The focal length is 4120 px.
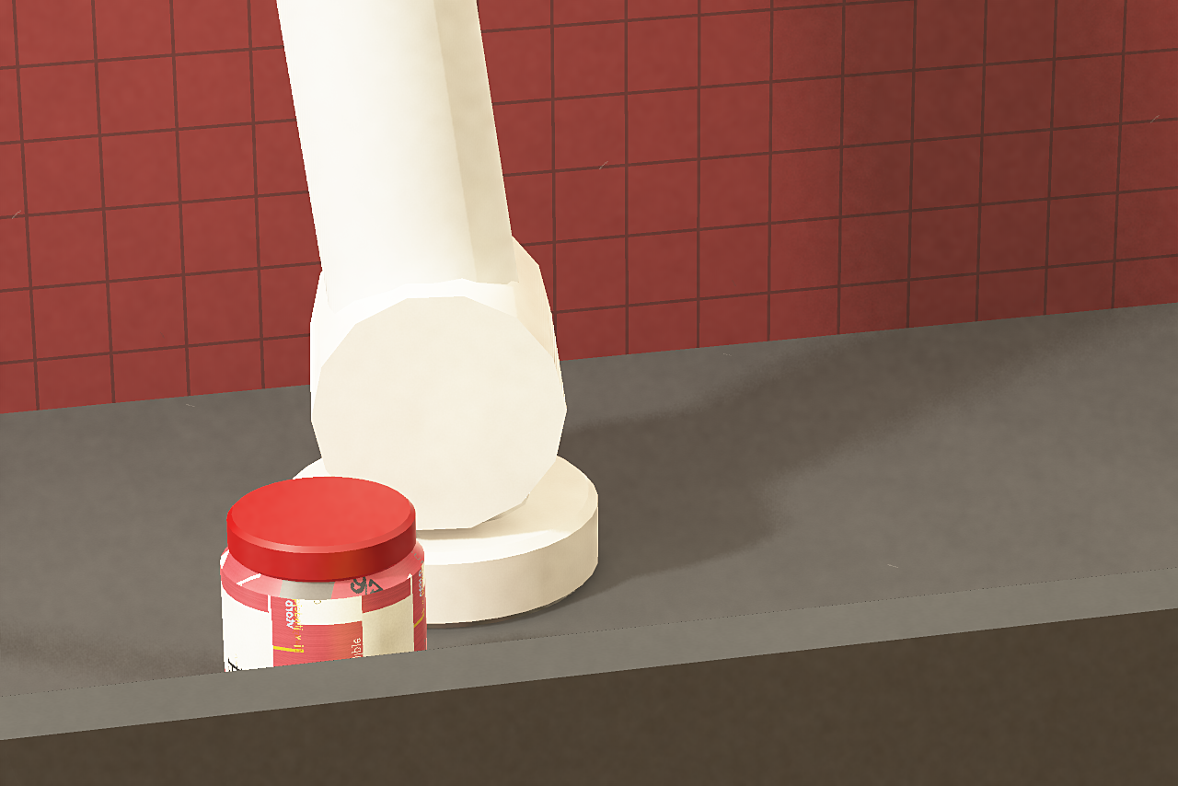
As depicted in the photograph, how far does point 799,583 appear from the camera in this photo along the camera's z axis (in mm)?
1781

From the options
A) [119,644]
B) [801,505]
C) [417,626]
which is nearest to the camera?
[417,626]

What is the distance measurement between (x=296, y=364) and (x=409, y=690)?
1168 millimetres

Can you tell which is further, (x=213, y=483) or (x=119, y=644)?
(x=213, y=483)

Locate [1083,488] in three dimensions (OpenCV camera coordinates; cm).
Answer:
(22.6, 4.3, 187.8)

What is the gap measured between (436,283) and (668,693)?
86.8 cm

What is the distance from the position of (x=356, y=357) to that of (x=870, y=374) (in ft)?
1.28

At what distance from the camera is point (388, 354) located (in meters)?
1.70

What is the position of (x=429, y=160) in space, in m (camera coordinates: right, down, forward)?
(-0.066, -0.096, 1.693)

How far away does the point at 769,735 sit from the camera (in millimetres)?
861

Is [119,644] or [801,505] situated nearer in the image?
[119,644]

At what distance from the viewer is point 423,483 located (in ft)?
5.66

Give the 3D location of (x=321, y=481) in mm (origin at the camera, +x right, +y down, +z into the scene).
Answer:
(-106, 35, 1625)

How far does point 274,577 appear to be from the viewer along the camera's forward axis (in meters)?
1.57

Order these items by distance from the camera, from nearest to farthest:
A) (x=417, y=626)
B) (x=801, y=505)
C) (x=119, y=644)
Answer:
(x=417, y=626) → (x=119, y=644) → (x=801, y=505)

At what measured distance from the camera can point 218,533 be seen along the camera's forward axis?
6.023 feet

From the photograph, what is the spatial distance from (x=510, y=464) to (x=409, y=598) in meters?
0.15

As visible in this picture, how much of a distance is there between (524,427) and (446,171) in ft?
0.37

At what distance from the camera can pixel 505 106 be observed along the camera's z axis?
77.89 inches

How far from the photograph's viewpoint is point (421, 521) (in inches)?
68.15

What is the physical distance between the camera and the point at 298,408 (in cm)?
197.6

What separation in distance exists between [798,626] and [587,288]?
1.16 metres
